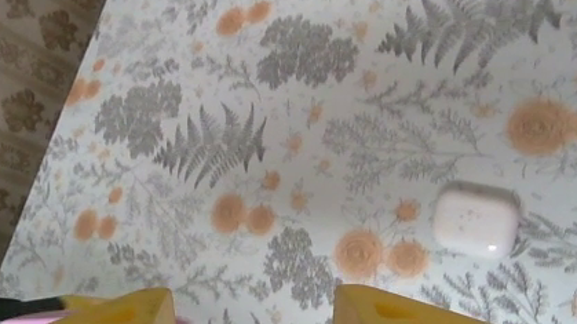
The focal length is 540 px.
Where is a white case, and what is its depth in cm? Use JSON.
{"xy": [477, 219], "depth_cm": 38.7}
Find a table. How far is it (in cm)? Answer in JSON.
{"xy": [354, 53], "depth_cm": 53.5}
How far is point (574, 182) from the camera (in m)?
0.380
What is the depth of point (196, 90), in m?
0.644
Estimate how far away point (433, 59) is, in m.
0.483
